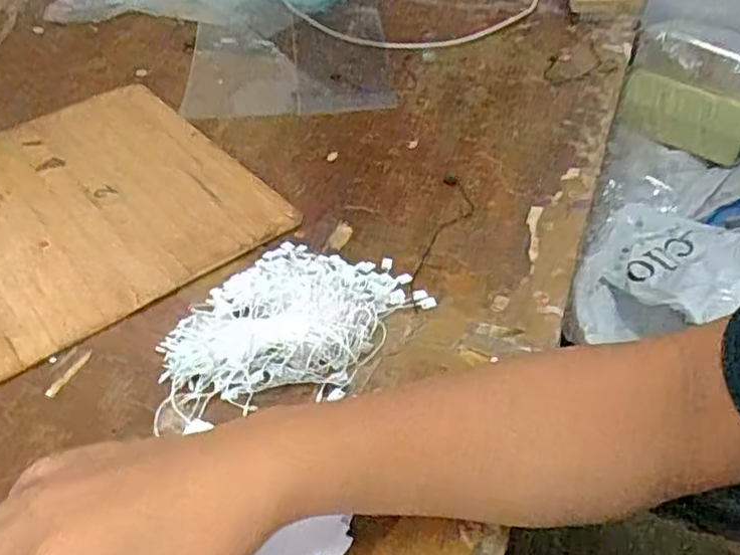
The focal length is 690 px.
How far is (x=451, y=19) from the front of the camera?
75.2cm

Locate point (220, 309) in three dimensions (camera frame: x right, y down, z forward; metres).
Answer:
(-0.096, 0.020, 0.437)

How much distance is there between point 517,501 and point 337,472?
0.086m

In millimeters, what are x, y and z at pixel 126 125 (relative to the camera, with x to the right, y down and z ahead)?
(-222, -139, 613)

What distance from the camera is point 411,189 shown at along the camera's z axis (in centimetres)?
53.9

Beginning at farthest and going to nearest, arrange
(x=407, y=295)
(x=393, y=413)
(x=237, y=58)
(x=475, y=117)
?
(x=237, y=58) > (x=475, y=117) > (x=407, y=295) > (x=393, y=413)

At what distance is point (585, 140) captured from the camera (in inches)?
22.79

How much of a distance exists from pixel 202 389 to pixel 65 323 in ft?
0.370

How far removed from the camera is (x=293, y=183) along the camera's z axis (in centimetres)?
54.6

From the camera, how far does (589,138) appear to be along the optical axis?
1.911 ft

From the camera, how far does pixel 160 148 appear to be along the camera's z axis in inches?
22.90

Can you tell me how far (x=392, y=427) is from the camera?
0.990 ft

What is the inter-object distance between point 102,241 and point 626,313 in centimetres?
63.7

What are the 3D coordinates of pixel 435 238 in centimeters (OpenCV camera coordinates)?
(4.7, -2.8, 50.0)

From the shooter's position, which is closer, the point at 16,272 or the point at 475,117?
the point at 16,272

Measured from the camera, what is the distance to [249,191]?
0.536 meters

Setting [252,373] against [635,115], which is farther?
[635,115]

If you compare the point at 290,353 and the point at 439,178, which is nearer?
the point at 290,353

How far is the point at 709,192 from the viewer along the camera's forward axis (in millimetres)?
1118

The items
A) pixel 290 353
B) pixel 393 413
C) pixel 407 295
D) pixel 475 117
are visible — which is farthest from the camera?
pixel 475 117

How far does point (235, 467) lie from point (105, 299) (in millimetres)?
225

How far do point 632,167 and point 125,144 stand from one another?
87.5cm

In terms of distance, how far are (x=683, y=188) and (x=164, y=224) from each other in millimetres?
911
